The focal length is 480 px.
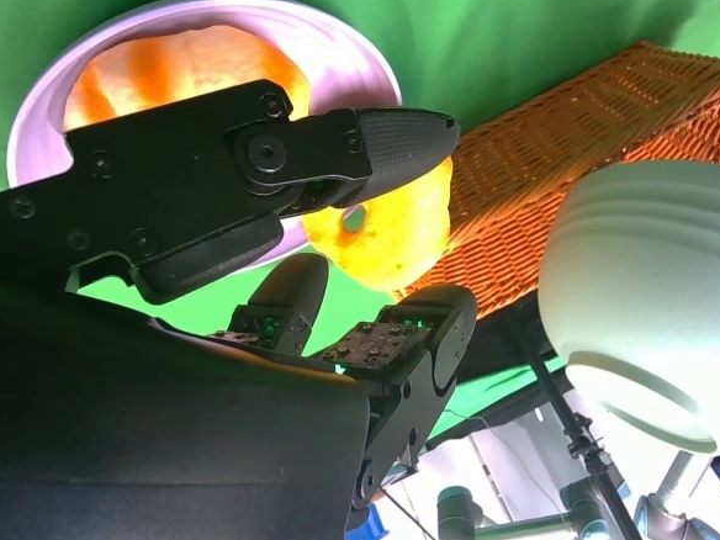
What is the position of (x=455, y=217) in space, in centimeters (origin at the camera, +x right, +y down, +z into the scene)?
(6.1, -3.3, 30.3)

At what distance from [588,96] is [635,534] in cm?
73.4

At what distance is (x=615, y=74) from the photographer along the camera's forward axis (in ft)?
1.131

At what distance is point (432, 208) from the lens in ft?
0.881

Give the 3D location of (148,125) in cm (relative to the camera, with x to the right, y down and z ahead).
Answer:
(-3.3, -2.3, 7.7)

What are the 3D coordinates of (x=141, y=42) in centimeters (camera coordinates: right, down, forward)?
(-9.0, -9.4, 19.9)

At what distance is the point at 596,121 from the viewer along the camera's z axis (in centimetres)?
31.6

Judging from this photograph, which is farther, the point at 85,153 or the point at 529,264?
the point at 529,264

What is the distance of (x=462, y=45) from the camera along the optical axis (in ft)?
0.967

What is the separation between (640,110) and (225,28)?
0.263 meters

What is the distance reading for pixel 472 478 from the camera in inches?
66.33

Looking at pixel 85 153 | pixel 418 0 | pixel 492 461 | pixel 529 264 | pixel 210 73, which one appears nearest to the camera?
pixel 85 153

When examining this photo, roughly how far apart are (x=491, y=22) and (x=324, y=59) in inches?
4.43

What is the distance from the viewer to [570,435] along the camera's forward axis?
79.9 centimetres

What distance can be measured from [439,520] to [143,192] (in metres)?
1.477

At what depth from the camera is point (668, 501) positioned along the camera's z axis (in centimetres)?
130.9

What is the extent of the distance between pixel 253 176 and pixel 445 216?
20.9 centimetres

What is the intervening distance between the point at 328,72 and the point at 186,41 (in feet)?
0.268

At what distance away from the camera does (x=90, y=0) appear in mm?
198

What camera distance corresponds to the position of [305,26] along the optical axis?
0.231 meters

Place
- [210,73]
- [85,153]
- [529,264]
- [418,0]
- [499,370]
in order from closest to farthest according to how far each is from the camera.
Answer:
[85,153], [210,73], [418,0], [529,264], [499,370]

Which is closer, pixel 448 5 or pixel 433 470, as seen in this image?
pixel 448 5

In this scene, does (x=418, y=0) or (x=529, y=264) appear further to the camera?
(x=529, y=264)
